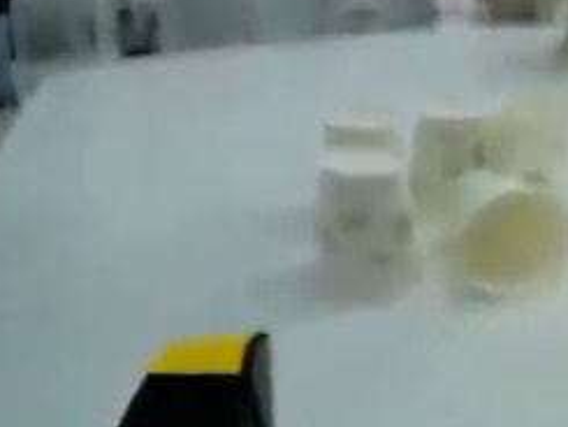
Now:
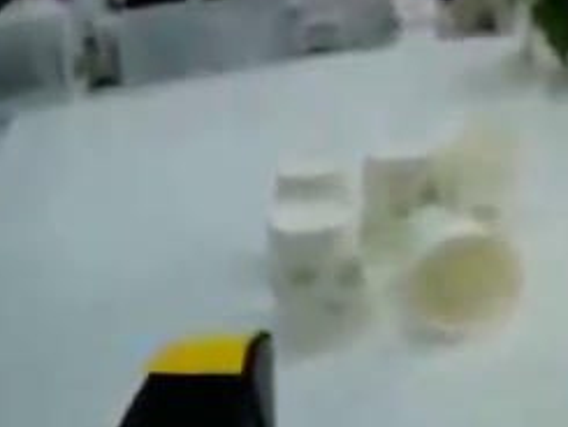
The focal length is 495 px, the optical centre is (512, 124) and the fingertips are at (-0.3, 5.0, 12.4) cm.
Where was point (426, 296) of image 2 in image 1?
[473, 256]
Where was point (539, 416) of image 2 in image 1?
out of view
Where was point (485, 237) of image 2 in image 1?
[539, 198]
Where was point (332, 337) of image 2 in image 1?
[377, 290]
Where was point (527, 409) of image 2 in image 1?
out of view
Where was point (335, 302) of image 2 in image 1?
[383, 254]
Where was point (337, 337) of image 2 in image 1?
[382, 290]
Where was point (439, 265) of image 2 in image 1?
[491, 223]
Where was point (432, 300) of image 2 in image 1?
[478, 261]
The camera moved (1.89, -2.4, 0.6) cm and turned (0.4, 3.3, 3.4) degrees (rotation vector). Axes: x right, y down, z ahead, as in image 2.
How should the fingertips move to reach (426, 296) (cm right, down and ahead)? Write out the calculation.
Match in image 1: (473, 256)
Lens distortion: too large to triangulate
Depth by eye ≈ 28.9 cm
Right of the camera ≈ -5.3 cm
Down from the camera ≈ 10.6 cm
From the fingertips = (right, down, depth) - fingertips = (-5.3, 10.6, 28.9) - (-0.3, 5.0, 12.4) = (-5.0, 5.6, 16.5) cm
Between the fingers? no
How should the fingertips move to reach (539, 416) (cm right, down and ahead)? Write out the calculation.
Match in image 1: out of view, so can't triangulate
Depth by eye ≈ 24.1 cm
Right of the camera ≈ 1.5 cm
Down from the camera ≈ 16.3 cm
From the fingertips = (right, down, depth) - fingertips = (1.5, 16.3, 24.1) - (-0.3, 5.0, 12.4) = (1.8, 11.3, 11.7) cm
Between the fingers? no
